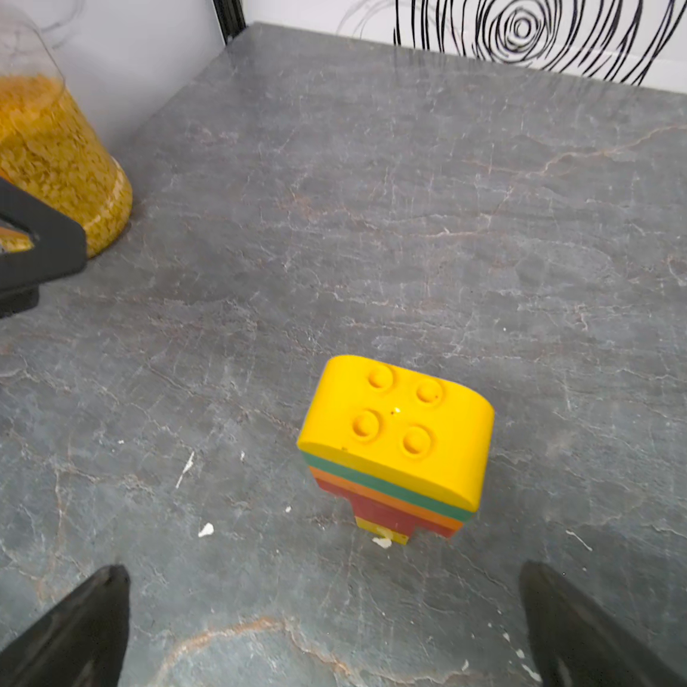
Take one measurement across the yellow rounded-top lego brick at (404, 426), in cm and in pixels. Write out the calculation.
True size ~ 6.0 cm
Endpoints: (315, 394), (487, 456)
Apparent size = sqrt((487 - 315)**2 + (456 - 394)**2) = 183 px
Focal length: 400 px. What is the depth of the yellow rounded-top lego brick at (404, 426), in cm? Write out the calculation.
Depth = focal length * true size / apparent size = 400 * 6.0 / 183 = 13.1 cm
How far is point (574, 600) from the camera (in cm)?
7.9
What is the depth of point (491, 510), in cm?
25.2
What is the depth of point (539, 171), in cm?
38.5
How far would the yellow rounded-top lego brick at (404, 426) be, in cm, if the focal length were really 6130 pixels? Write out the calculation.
Depth = focal length * true size / apparent size = 6130 * 6.0 / 183 = 201.0 cm
